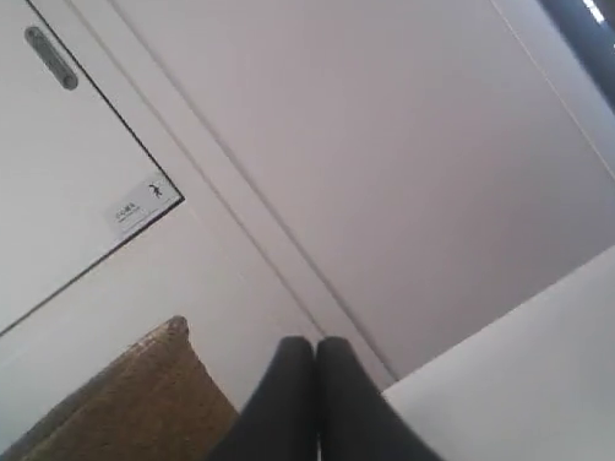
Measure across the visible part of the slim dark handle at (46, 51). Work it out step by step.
Actual span ~ 15.2 cm
Edges: (27, 27), (75, 88)
Span in the image = sqrt((75 - 27)**2 + (88 - 27)**2) = 78 px
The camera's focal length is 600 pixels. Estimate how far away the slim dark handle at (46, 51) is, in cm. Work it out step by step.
Distance = focal length * actual span / span in the image = 600 * 15.2 / 78 = 116.9 cm
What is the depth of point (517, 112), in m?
1.167
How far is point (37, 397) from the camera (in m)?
1.385
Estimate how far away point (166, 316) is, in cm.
131.7
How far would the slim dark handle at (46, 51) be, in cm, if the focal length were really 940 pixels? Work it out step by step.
Distance = focal length * actual span / span in the image = 940 * 15.2 / 78 = 183.2 cm
